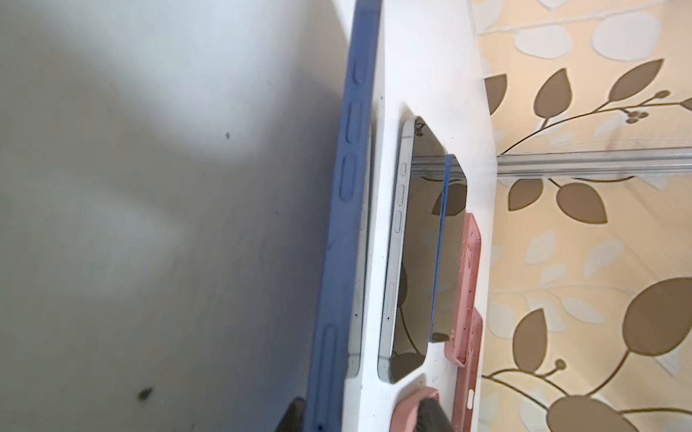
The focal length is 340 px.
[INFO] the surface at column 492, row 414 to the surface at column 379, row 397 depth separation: 39.9 cm
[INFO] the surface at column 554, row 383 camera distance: 56.0 cm
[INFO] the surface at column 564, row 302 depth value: 59.4 cm
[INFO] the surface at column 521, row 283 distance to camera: 63.7 cm
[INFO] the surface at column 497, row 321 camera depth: 63.3 cm
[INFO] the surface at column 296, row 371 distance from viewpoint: 12.1 cm
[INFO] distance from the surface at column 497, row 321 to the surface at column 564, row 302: 12.2 cm
